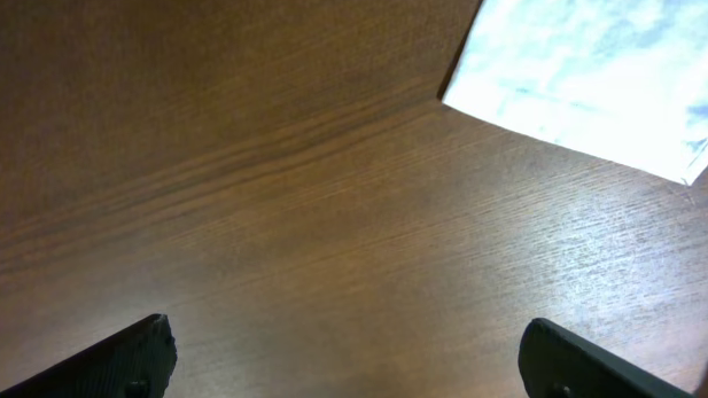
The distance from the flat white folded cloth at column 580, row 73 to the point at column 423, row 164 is 11.0 cm.
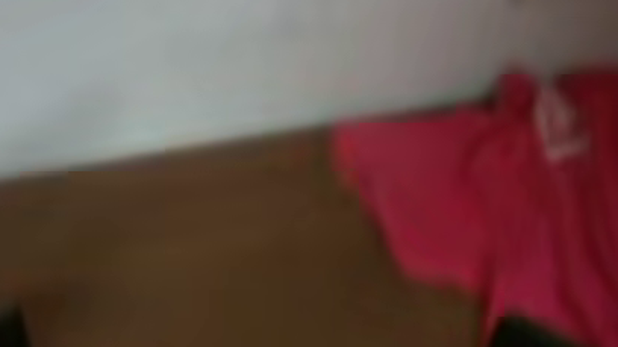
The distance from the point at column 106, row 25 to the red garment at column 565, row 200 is 44.5 cm.
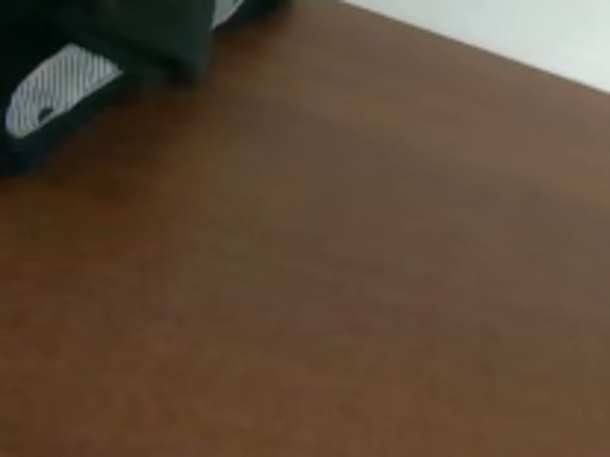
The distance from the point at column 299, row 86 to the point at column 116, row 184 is 13.5 cm.
